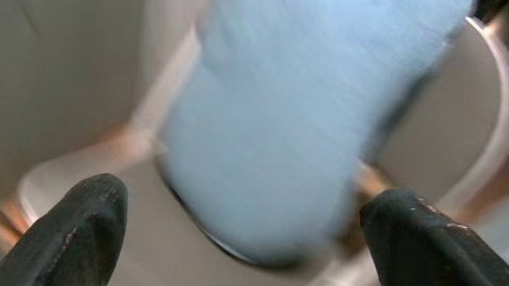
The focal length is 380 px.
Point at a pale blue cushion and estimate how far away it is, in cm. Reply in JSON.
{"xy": [322, 92], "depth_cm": 40.5}
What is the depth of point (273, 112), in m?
0.435
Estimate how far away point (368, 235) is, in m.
0.100
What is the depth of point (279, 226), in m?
0.455
